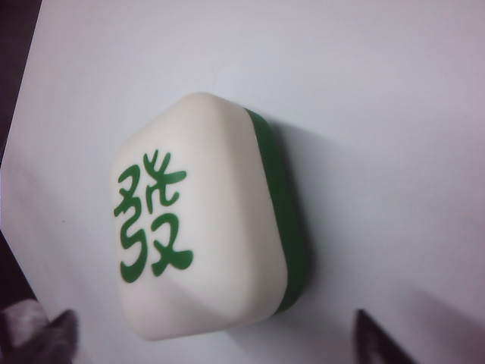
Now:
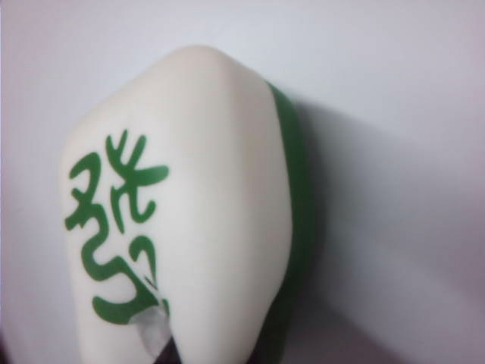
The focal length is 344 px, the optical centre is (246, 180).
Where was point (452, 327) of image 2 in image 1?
[402, 262]
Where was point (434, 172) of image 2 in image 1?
[385, 157]
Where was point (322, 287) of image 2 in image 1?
[314, 247]
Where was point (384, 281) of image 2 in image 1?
[356, 237]
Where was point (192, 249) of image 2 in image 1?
[221, 211]
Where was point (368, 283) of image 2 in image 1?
[346, 239]
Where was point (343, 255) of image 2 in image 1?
[328, 222]
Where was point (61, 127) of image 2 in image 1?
[100, 147]
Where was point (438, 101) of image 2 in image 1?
[385, 108]
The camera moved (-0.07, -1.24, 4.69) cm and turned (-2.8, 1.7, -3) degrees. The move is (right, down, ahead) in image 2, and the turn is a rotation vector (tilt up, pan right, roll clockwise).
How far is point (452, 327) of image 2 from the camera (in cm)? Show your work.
Same point in image 1: (402, 262)
Lens distortion: small
With the camera's turn undone = (402, 262) rotated by (2.8, -1.7, 3) degrees = (384, 251)
Parallax in y = 251 − 327 = -76 px
Pixels from centre = 251 − 180 = 71 px
Depth = (focal length × move down − pixels from centre × move ahead) ÷ parallax = (344 × (-1.24) − 71 × 4.69) ÷ (-76) = (-426.56 − 332.99) ÷ (-76) = -759.55 ÷ (-76) = 10.0 cm
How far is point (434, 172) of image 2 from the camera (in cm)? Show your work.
Same point in image 1: (385, 157)
Lens distortion: small
With the camera's turn undone = (385, 157) rotated by (2.8, -1.7, 3) degrees = (375, 147)
Parallax in x = 375 − 434 = -59 px
Pixels from centre = 375 − 246 = 129 px
Depth = (focal length × move right − pixels from centre × move ahead) ÷ parallax = (344 × (-0.07) − 129 × 4.69) ÷ (-59) = (-24.08 − 605.01) ÷ (-59) = -629.09 ÷ (-59) = 10.7 cm
